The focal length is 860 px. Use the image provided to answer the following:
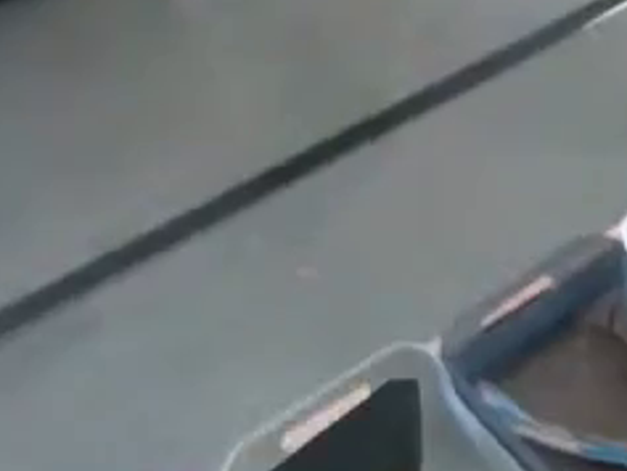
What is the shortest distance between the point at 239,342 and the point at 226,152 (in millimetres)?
545

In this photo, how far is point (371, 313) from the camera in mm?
1639

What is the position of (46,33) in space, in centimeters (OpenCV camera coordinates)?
(-69.4, -53.6, 245.0)

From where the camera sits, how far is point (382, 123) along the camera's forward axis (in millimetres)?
1999

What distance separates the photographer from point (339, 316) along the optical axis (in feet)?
5.404

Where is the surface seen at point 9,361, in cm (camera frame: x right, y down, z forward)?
(-55.8, 23.8, 171.0)

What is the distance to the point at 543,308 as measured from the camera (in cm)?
53.4

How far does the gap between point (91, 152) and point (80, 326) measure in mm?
512

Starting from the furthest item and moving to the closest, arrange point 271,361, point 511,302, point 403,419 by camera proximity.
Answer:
1. point 271,361
2. point 511,302
3. point 403,419

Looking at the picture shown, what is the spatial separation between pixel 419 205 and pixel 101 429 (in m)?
0.756

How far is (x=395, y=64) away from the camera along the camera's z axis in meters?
2.144

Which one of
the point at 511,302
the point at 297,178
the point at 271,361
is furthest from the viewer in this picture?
the point at 297,178

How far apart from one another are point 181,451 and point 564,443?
3.570 feet

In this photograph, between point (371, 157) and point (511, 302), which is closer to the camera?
point (511, 302)

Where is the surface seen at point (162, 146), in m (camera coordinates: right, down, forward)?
(-0.335, -0.202, 2.070)

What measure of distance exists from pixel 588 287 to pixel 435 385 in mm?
124

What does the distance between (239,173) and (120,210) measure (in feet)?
0.867

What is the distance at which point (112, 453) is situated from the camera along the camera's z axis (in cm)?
153.2

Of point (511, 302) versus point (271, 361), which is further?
point (271, 361)

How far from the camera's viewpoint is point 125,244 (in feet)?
6.141

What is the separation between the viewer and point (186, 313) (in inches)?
67.53

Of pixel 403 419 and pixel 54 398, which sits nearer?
pixel 403 419

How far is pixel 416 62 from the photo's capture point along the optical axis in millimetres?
2140
